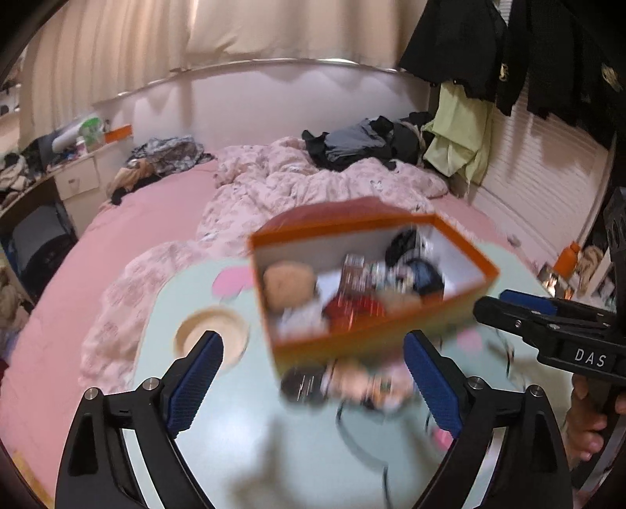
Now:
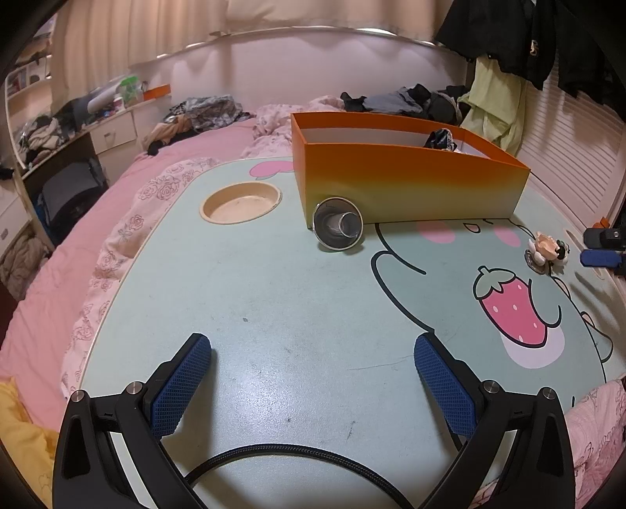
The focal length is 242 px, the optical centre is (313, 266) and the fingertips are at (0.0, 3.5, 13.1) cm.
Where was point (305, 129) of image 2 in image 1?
[262, 250]
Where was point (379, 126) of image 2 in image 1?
[342, 232]
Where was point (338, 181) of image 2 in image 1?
[300, 355]
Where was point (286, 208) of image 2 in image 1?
[254, 353]
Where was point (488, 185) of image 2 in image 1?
[451, 308]
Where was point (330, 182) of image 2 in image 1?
[292, 357]
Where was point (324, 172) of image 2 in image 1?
[286, 353]
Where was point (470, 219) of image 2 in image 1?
[433, 328]
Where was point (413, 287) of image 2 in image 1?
[374, 436]
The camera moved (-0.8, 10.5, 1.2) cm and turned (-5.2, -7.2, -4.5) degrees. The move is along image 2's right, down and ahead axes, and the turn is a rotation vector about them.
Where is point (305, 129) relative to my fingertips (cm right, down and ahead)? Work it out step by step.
Same point in image 1: (262, 250)
Lens distortion: too large to triangulate
Estimated depth: about 23.1 cm
Right of the camera: about -0.8 cm
Down from the camera: about -14.7 cm
Offset = (right, down, depth) - fingertips = (-0.8, -14.7, 23.1) - (0.0, 3.5, 13.1) = (-0.8, -18.2, 10.0) cm
Is that point where the fingertips would close? no
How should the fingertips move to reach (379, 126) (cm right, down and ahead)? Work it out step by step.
Same point in image 1: (342, 232)
Lens distortion: too large to triangulate
Estimated depth: about 23.7 cm
Right of the camera: about 7.7 cm
Down from the camera: about -16.1 cm
Offset = (right, down, depth) - fingertips = (7.7, -16.1, 23.7) - (0.0, 3.5, 13.1) = (7.7, -19.6, 10.6) cm
Is that point where the fingertips would close? no
